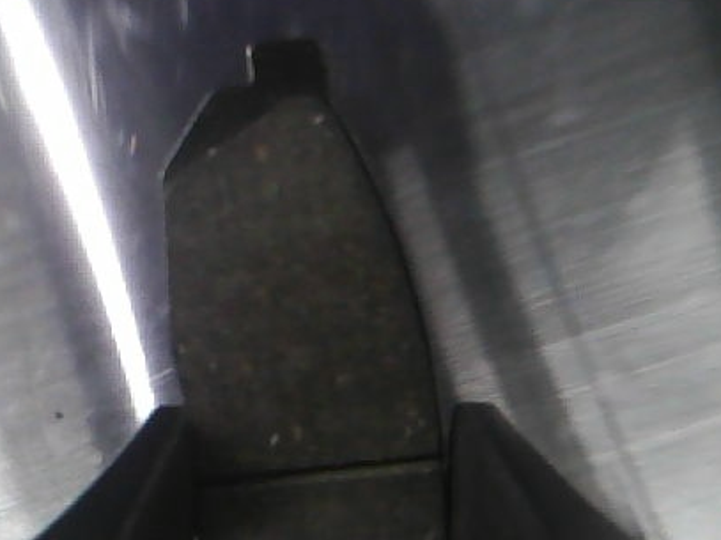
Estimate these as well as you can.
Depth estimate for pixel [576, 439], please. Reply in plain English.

In this image, the depth of pixel [576, 439] is roughly 6.7 in.

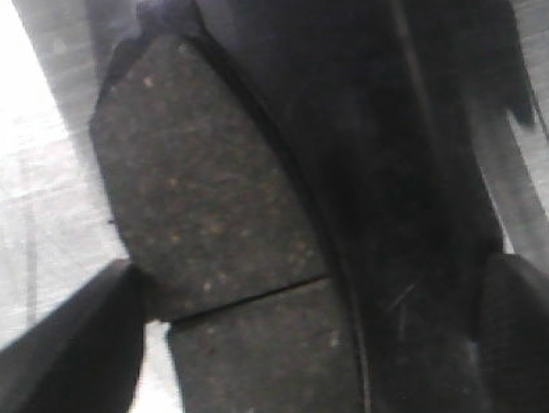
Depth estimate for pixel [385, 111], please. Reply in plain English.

In this image, the depth of pixel [385, 111] is roughly 4.9 in.

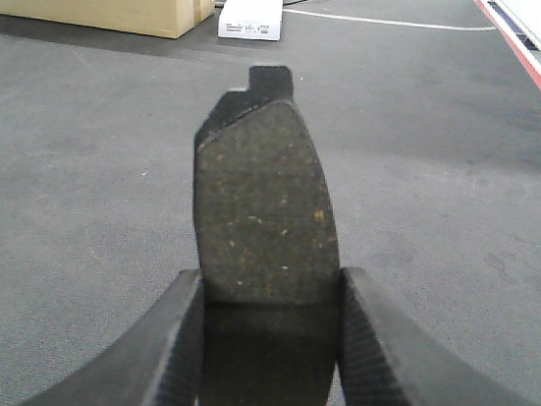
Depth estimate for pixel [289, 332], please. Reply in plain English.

In this image, the depth of pixel [289, 332] is roughly 4.8 in.

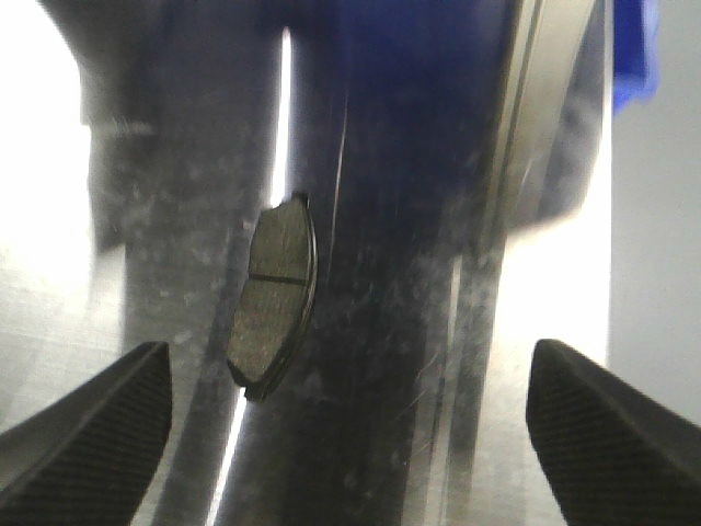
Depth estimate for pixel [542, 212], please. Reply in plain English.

In this image, the depth of pixel [542, 212] is roughly 11.7 in.

